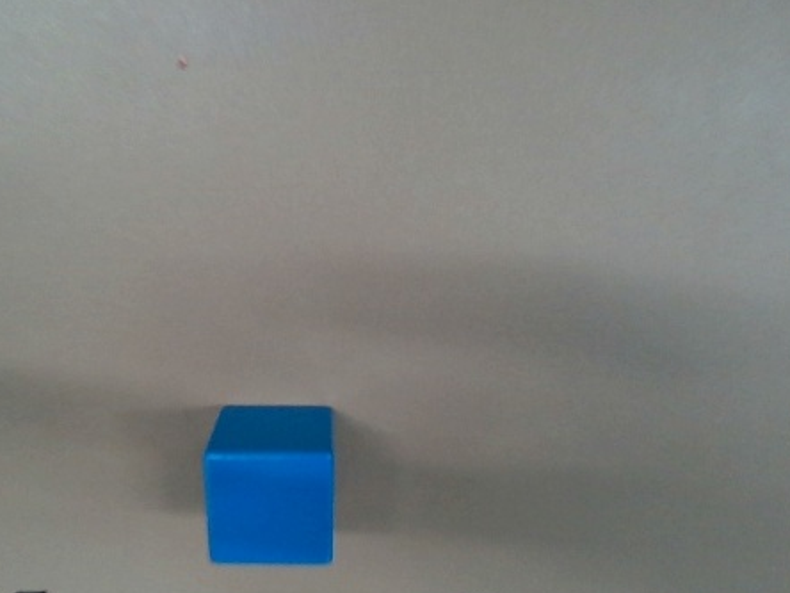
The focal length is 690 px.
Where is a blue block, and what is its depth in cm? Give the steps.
Location: (267, 462)
Opposite edges: (268, 406), (268, 563)
Size in the image = 563 - 406 = 157 px
Physical size: about 6.5 cm
Depth = focal length * physical size / size in the image = 690 * 6.5 / 157 = 28.6 cm
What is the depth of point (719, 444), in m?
0.31
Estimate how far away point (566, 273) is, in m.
0.28
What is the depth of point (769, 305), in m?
0.29
